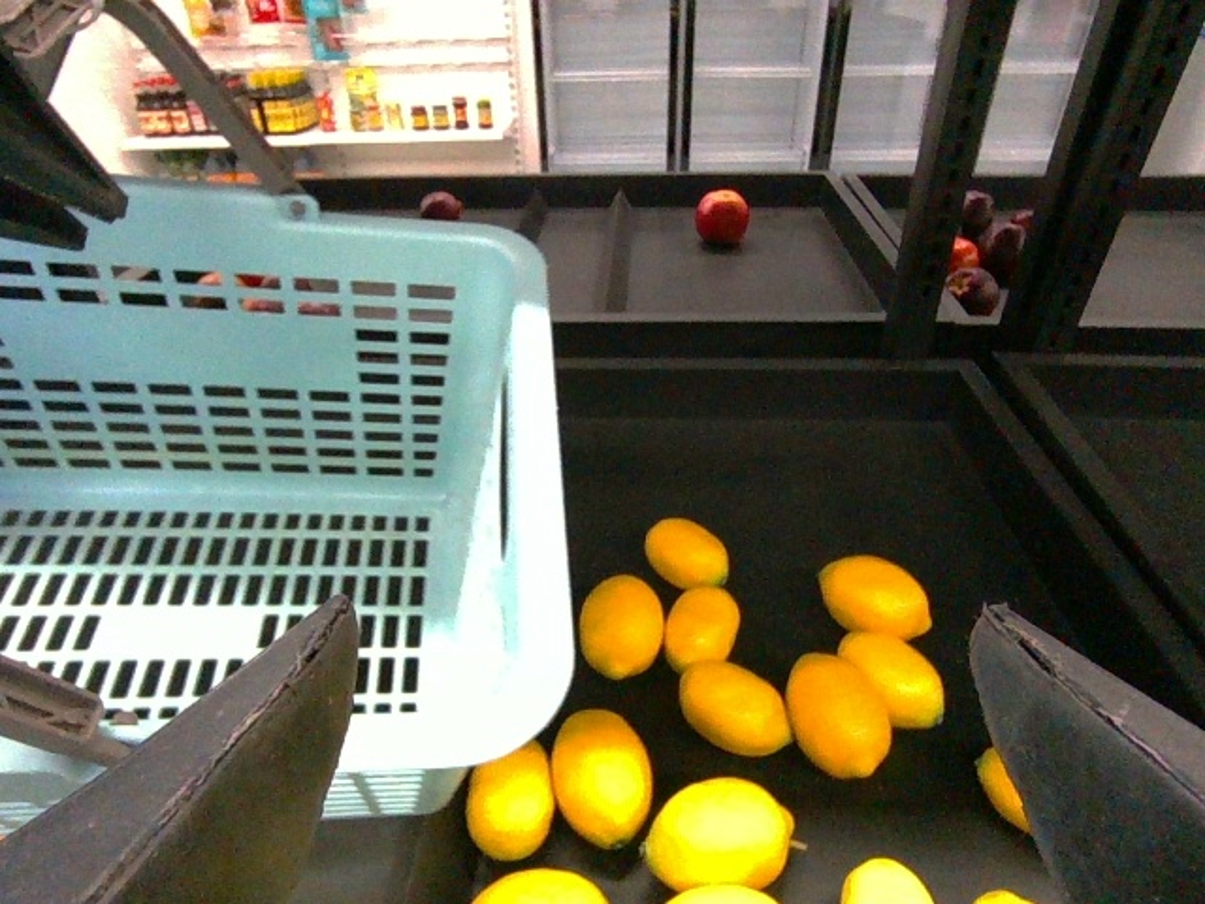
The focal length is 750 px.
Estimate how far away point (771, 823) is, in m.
0.42
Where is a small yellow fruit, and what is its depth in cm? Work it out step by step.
Position in the image: (735, 707)
Endpoints: (682, 678), (787, 741)
Apparent size = √((787 − 682)² + (741 − 678)²) = 122 px
Physical size ≈ 7.9 cm
Distance = focal length × physical size / apparent size = 750 × 7.9 / 122 = 48.6 cm
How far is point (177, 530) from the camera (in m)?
0.46
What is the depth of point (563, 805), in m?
0.44
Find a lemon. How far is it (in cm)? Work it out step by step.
Position in the image: (868, 592)
Endpoints: (821, 586), (927, 604)
Apparent size = √((927 − 821)² + (604 − 586)²) = 108 px
Physical size ≈ 8.1 cm
Distance = focal length × physical size / apparent size = 750 × 8.1 / 108 = 56.2 cm
